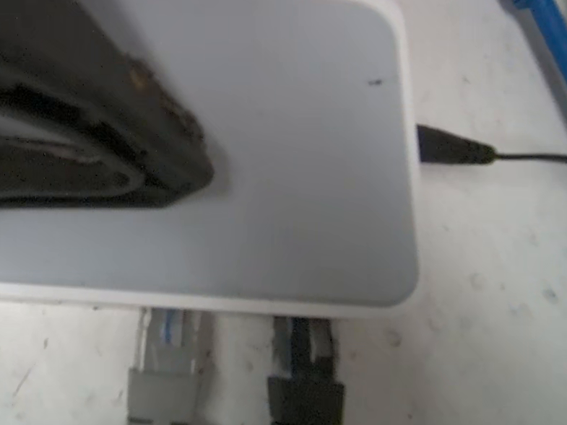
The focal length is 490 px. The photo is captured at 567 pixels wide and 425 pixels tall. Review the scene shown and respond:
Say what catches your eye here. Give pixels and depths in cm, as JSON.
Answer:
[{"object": "thin black barrel lead", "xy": [448, 149], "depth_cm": 14.0}, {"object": "black plug", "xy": [302, 399], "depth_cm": 10.1}]

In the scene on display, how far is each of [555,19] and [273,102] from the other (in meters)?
0.100

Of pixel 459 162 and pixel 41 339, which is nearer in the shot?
pixel 41 339

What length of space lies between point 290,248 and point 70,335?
0.162 ft

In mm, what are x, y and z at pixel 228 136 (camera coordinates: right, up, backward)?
(-12, 15, -100)

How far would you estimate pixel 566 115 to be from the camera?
0.565ft

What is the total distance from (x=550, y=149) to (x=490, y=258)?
41 millimetres

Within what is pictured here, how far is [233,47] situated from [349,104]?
28mm

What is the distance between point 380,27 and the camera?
119 mm

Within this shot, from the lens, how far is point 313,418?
0.331 ft

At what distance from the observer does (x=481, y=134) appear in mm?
157

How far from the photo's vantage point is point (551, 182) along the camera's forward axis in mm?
162

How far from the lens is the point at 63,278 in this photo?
0.080m

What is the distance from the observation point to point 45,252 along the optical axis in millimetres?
78

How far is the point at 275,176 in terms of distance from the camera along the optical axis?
10.2 centimetres

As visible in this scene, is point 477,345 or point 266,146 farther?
point 477,345

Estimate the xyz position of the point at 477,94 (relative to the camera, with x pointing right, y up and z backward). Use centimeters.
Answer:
(5.4, 3.3, -16.1)

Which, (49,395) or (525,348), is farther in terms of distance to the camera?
(525,348)
